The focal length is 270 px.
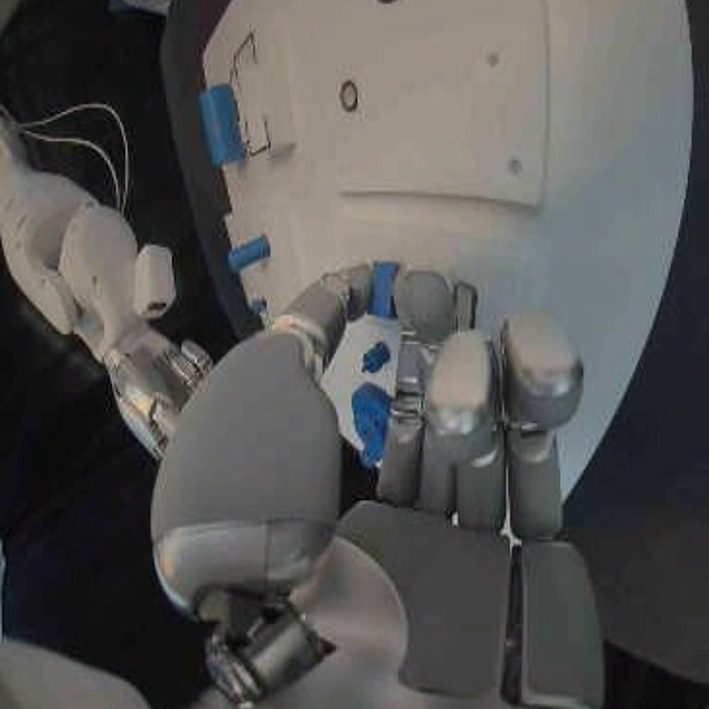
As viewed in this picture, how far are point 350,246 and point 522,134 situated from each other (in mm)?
112

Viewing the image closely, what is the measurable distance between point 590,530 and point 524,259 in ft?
0.476

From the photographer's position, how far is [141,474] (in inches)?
21.89

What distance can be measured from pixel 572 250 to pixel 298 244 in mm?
188

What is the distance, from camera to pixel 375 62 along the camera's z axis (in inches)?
3.51

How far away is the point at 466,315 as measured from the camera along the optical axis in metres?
0.112

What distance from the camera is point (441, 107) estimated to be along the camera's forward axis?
0.081 metres

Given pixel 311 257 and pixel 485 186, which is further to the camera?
pixel 311 257

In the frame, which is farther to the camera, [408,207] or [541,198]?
[408,207]

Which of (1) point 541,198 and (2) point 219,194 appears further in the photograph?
(2) point 219,194

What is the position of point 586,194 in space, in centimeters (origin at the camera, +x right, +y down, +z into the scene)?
(7.8, -4.4, 6.1)

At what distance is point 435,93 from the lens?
7.9cm

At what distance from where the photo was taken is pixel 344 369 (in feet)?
0.780

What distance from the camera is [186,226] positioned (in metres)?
0.487

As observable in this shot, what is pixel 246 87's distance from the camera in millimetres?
146

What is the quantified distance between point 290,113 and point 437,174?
0.118 m

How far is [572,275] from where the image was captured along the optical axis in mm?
75

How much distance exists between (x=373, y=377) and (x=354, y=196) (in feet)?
0.366

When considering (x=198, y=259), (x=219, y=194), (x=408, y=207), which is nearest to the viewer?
(x=408, y=207)

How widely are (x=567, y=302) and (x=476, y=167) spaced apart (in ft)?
0.180

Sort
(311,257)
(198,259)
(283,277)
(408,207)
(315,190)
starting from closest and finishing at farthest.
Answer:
(408,207), (315,190), (311,257), (283,277), (198,259)

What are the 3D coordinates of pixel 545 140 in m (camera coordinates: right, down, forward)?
(0.063, -0.058, 0.062)

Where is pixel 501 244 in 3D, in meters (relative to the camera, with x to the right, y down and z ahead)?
(0.059, -0.036, 0.092)
